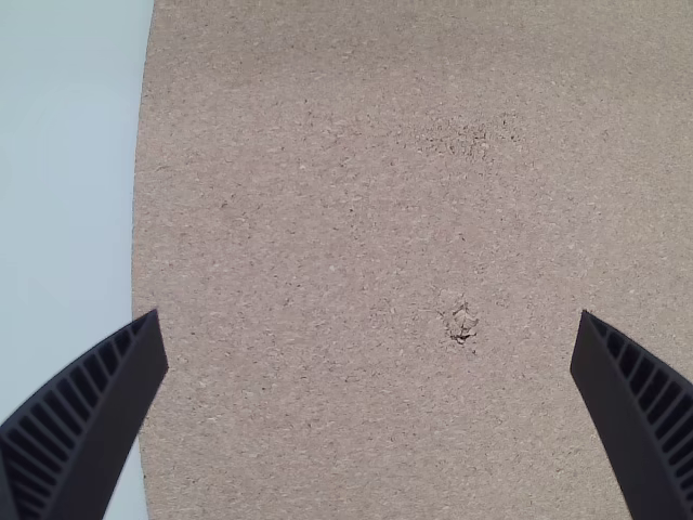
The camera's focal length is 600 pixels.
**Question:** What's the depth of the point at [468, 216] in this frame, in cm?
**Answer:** It's roughly 22.0 cm from the lens.

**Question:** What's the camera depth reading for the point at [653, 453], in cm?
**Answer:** Roughly 8.7 cm from the viewpoint.

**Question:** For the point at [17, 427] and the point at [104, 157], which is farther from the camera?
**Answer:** The point at [104, 157] is further.

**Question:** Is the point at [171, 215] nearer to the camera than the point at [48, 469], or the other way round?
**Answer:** Going with the point at [48, 469].

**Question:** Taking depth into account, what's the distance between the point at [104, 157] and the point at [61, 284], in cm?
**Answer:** Roughly 5.3 cm.

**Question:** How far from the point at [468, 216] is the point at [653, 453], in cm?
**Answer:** Around 14.4 cm.

